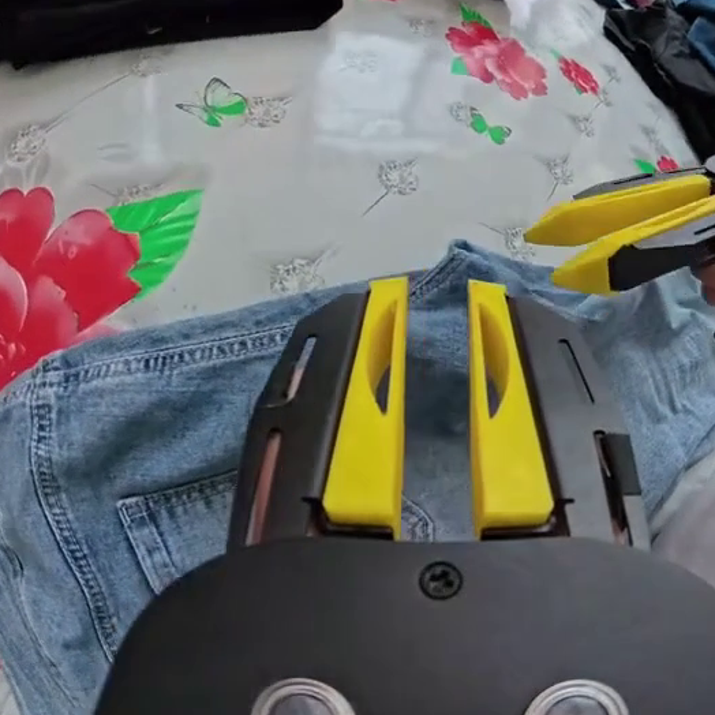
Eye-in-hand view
**The spot at pixel 665,96 is how far from the camera, in cm? Roughly is fine.**
51 cm

**the depth at the spot at pixel 509,120, in cm? Roughly is fine.**
37 cm

**What depth does the camera see the spot at pixel 214,163 at, in cm? Roughly is fine.**
27 cm

**Let me know the depth of the spot at pixel 276,182. Answer in cm. Roughly is fine.**
28 cm

**For the spot at pixel 427,124 and the spot at pixel 171,165, how much farther from the camera is the first, in cm? Roughly is fine.**
7 cm

**If I'm looking through this camera, how far away is the spot at pixel 569,491, in cm? Roughly is fine.**
6 cm

**Tell me the distance between the spot at pixel 509,120 and the spot at pixel 427,124. Answer in cm. Roughly is fine.**
12 cm

**Tell me the distance between the spot at pixel 276,182 and the spot at pixel 569,491. Answer in cm. Roughly is fine.**
29 cm

